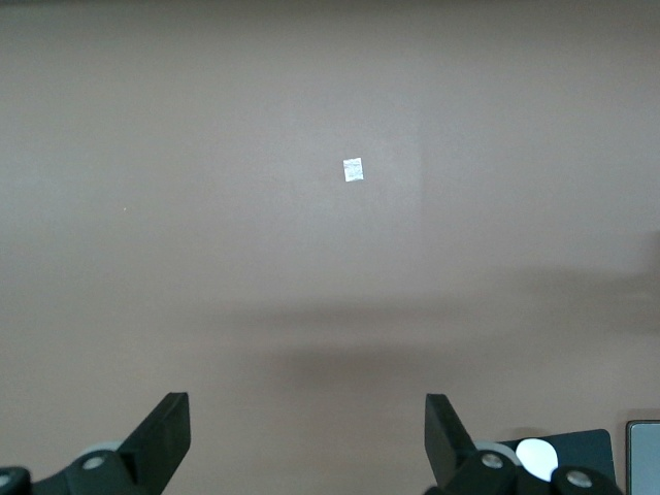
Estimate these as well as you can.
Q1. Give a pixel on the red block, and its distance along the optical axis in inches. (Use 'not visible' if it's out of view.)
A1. not visible

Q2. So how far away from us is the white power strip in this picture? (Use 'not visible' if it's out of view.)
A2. not visible

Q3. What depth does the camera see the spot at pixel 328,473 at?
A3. 22.9 inches or so.

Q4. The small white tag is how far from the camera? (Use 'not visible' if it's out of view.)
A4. The depth is 21.3 inches.

